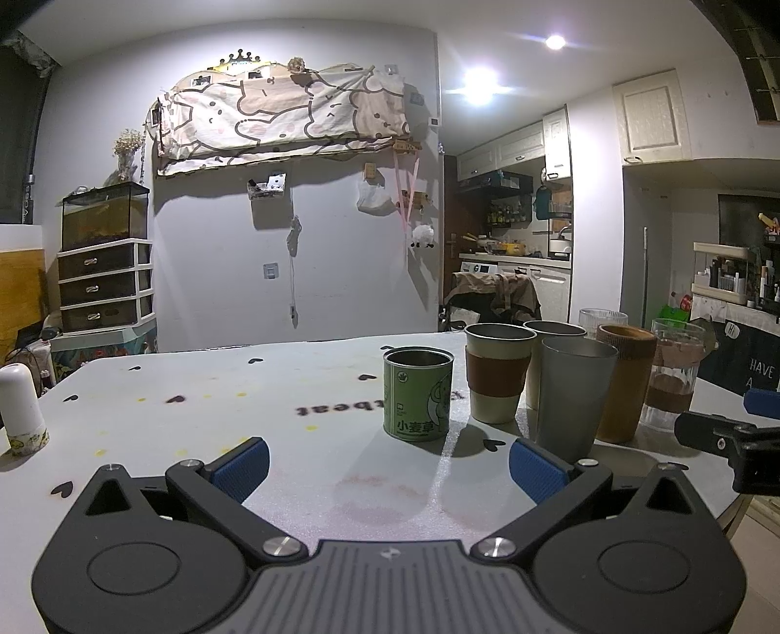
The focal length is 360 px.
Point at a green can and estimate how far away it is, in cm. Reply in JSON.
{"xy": [418, 375], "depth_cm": 33.7}
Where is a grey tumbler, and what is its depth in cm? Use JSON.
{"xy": [578, 366], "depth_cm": 26.8}
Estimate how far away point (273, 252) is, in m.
1.214
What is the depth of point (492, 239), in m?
3.430
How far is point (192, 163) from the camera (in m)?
1.002
